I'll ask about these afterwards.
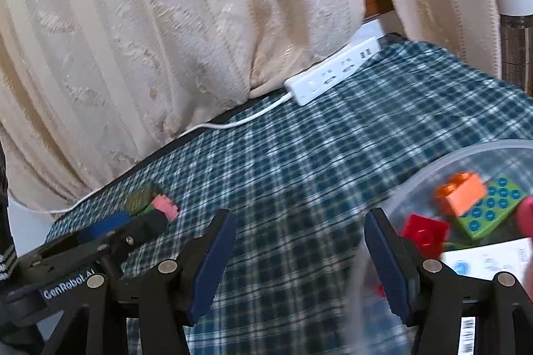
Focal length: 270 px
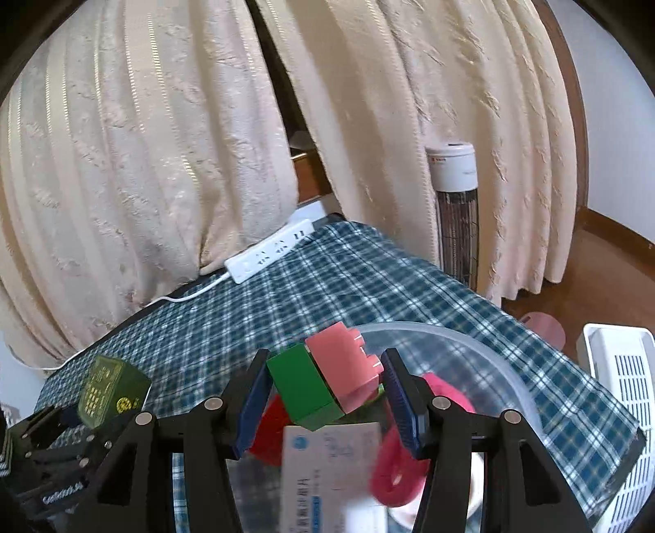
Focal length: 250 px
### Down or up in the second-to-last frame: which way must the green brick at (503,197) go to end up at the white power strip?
Up.

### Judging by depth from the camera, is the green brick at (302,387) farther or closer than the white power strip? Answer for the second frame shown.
Closer.

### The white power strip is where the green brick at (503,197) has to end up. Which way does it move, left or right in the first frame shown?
Left.

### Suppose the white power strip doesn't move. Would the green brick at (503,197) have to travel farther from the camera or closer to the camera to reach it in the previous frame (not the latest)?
Farther.

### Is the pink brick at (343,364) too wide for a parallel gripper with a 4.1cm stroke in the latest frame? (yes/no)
No.

